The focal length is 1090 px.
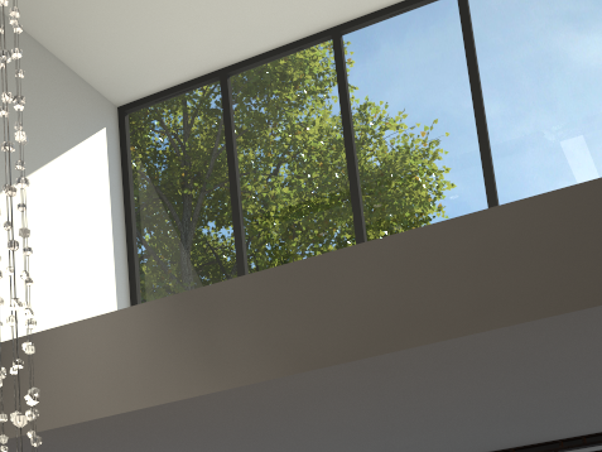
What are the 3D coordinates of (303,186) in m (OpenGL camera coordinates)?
(0.01, 0.25, -7.66)

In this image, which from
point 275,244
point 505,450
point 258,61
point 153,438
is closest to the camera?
point 153,438

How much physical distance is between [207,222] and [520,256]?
150 inches

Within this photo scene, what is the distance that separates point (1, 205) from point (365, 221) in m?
2.35

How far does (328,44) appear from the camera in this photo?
7.98 meters

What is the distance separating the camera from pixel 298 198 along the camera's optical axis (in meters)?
7.65

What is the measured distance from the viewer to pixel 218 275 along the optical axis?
7690 mm

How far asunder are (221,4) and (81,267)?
1.94 metres

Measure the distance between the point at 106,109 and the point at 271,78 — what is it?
4.19 feet

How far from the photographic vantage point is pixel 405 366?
467 centimetres

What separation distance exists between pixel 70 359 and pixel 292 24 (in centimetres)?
356

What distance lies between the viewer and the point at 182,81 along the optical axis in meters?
8.34

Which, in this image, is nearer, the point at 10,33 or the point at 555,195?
the point at 555,195

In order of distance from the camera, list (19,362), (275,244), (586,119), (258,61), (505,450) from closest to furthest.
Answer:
(19,362) < (505,450) < (586,119) < (275,244) < (258,61)

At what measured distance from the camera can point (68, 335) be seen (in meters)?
5.14

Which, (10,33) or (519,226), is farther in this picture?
(10,33)

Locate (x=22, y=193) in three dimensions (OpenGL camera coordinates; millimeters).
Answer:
(-1763, 206, -6953)

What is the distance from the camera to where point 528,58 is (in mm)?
7328

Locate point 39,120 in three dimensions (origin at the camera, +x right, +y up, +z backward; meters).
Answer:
(-1.74, 0.69, -7.41)

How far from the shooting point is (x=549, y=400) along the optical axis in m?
5.45

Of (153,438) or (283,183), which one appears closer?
(153,438)

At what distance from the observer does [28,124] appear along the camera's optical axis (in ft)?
23.8

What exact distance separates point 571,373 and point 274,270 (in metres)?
1.43
